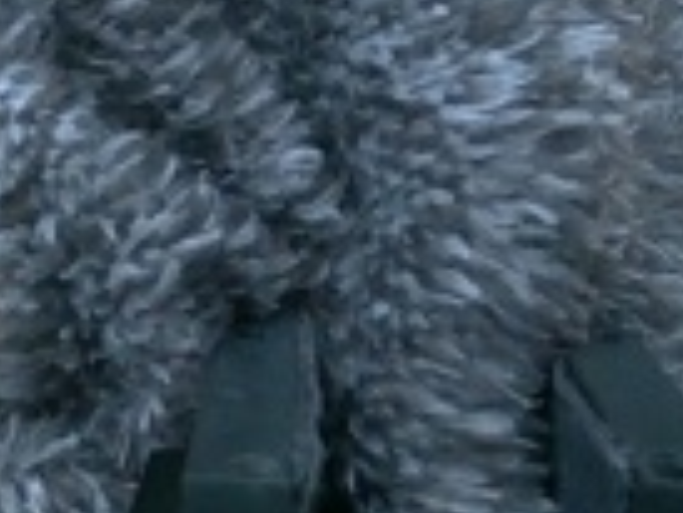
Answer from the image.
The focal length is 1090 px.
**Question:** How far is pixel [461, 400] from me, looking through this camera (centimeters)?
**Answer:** Approximately 8.9 cm.

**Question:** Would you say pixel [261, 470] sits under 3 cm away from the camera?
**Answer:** Nope

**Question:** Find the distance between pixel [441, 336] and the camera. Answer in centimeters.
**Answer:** Roughly 9.0 cm.

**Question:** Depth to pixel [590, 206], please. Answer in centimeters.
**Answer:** Depth: 9.2 cm.

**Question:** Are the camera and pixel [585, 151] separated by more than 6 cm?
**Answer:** Yep

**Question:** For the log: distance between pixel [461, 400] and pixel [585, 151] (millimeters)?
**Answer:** ~23 mm

